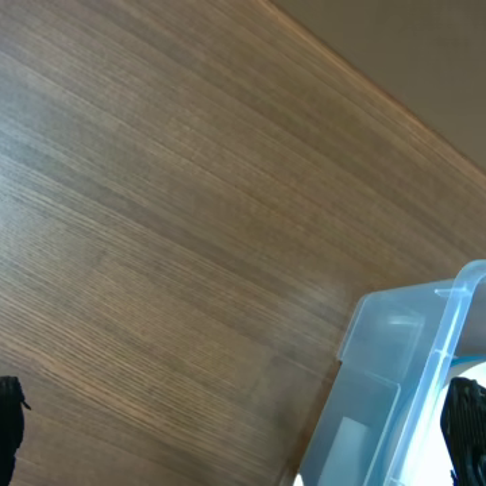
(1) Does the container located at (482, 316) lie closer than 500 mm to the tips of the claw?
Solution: Yes
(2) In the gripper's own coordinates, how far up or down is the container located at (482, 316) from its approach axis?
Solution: 127 mm down
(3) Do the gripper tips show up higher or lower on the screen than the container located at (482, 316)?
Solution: Lower
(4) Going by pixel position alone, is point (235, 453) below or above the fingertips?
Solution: Below
